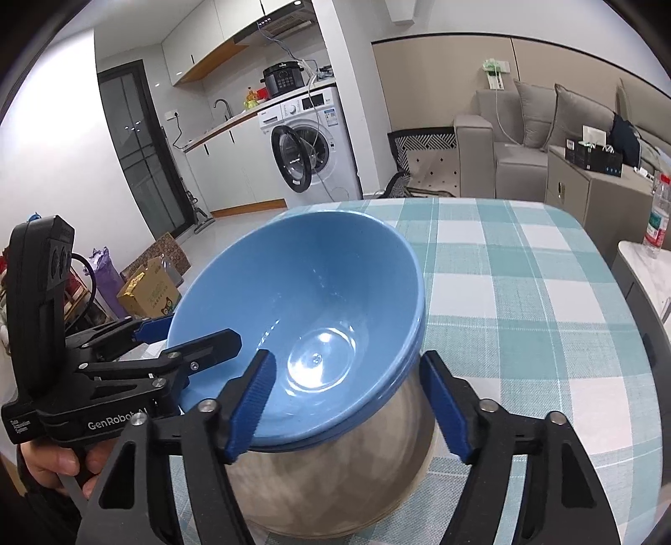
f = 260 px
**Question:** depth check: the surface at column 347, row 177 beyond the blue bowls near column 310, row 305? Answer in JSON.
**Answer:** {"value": true}

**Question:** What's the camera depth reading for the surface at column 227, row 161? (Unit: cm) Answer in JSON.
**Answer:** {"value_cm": 191.4}

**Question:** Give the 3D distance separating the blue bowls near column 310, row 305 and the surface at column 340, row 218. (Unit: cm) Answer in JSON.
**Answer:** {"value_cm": 7.6}

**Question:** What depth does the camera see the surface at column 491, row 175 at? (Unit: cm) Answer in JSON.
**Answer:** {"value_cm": 101.6}

